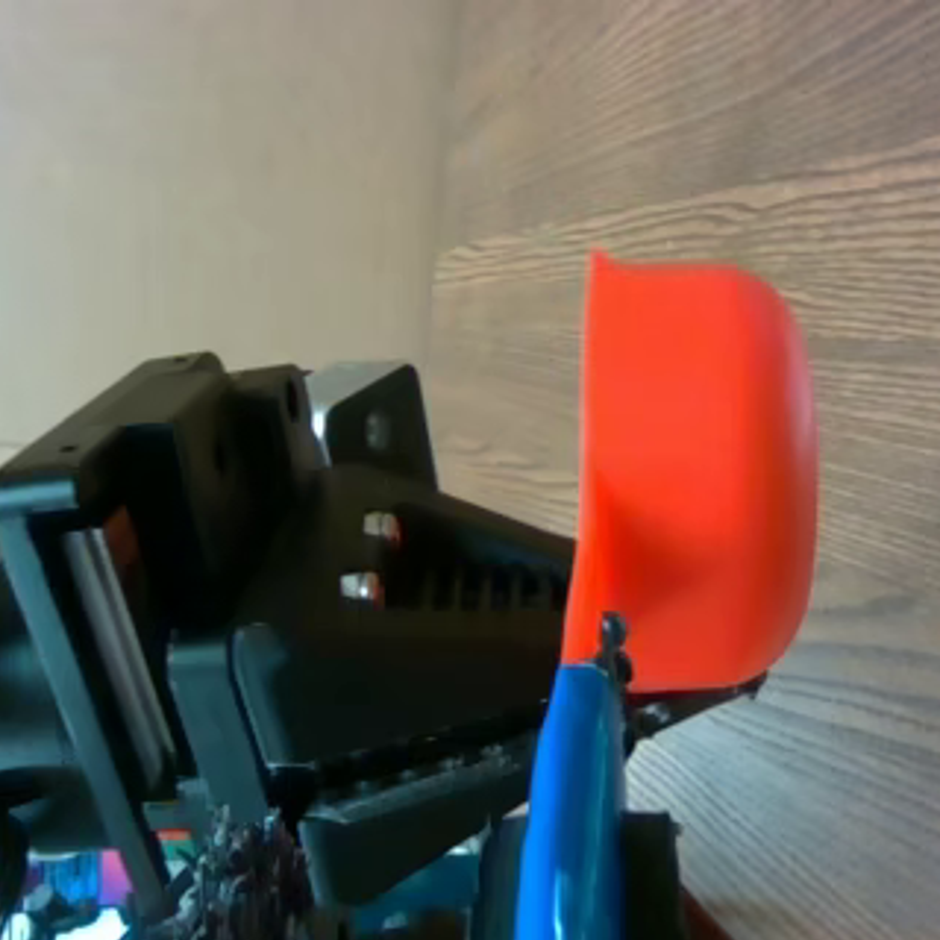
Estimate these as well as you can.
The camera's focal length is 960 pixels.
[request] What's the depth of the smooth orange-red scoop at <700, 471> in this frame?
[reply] Approx. 11.7 cm.
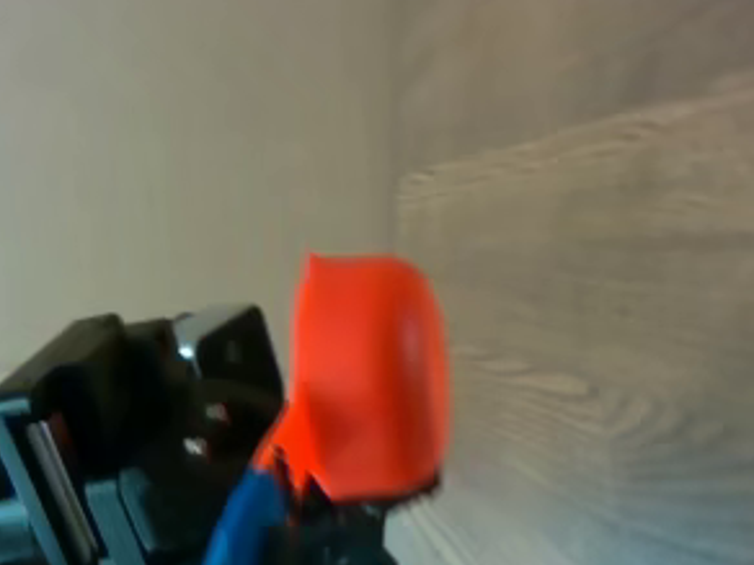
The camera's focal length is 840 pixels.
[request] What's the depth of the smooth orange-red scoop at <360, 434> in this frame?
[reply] Approx. 19.6 cm.
